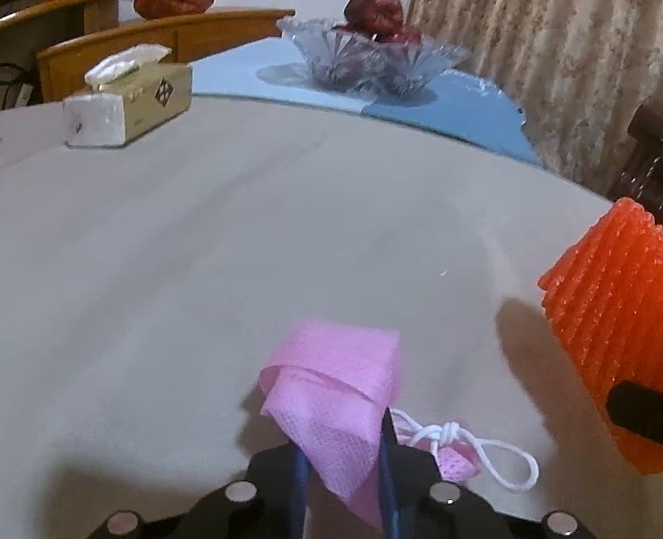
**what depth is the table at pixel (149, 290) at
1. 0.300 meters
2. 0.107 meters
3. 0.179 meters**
3. 0.179 meters

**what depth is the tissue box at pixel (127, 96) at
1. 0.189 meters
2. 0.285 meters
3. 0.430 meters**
2. 0.285 meters

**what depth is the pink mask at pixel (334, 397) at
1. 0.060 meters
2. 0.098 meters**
2. 0.098 meters

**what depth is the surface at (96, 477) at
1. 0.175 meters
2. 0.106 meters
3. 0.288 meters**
2. 0.106 meters

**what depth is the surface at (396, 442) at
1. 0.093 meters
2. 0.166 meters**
1. 0.093 meters

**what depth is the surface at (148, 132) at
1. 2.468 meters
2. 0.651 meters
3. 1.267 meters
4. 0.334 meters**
4. 0.334 meters

